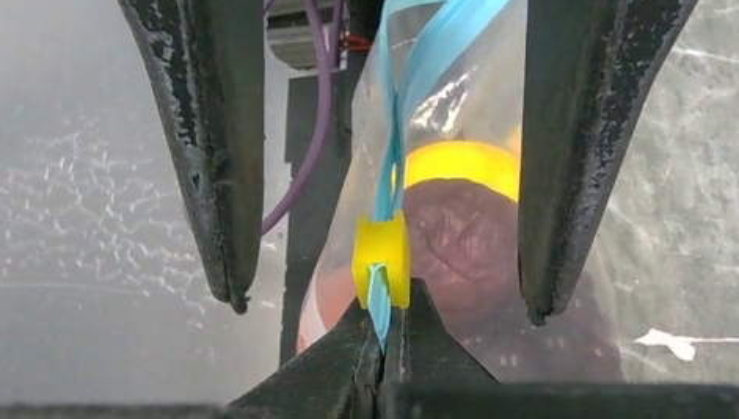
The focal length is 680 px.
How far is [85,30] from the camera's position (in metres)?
0.58

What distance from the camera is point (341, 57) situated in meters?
0.48

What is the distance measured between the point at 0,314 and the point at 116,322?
0.10 meters

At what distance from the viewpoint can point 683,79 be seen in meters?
0.42

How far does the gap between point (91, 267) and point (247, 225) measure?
0.45 m

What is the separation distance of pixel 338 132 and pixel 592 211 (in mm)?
387

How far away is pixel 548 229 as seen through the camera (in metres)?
0.10

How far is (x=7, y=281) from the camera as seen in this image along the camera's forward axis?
52.8 centimetres

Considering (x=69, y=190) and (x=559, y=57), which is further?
(x=69, y=190)

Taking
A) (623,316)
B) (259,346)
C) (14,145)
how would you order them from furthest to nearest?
(14,145) > (259,346) > (623,316)

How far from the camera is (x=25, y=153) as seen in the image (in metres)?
0.56

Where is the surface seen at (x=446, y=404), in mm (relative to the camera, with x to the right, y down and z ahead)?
(4, 10, 34)

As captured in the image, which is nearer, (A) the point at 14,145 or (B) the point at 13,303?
(B) the point at 13,303

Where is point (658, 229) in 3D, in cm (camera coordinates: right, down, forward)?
(17.7, 1.2, 40.2)

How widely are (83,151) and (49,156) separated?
3.1 centimetres

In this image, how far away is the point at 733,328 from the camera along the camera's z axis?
1.229 ft

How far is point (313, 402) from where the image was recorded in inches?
3.13
